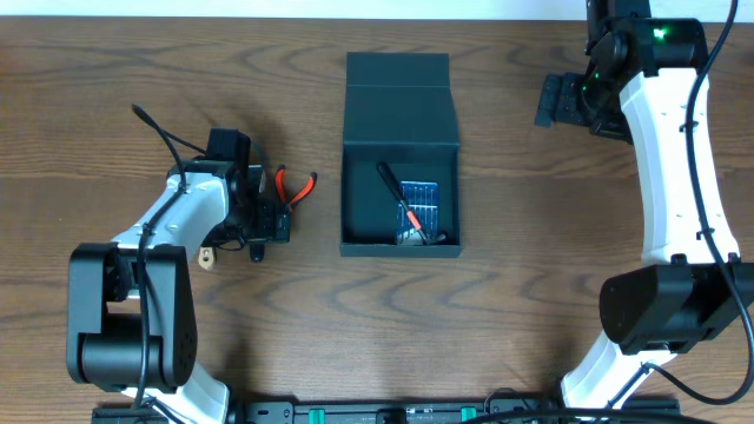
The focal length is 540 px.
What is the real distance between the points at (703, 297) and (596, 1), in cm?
33.1
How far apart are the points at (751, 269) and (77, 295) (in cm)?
56.1
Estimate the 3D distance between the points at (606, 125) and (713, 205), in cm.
23.6
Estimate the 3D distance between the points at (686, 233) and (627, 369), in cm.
18.5
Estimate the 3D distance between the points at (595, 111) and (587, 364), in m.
0.299
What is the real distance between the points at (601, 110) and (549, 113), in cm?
8.8
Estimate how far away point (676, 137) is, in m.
0.472
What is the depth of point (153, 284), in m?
0.455
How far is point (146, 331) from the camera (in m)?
0.455
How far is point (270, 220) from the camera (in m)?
0.825
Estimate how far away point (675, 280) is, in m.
0.437
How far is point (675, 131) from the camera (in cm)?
47.3
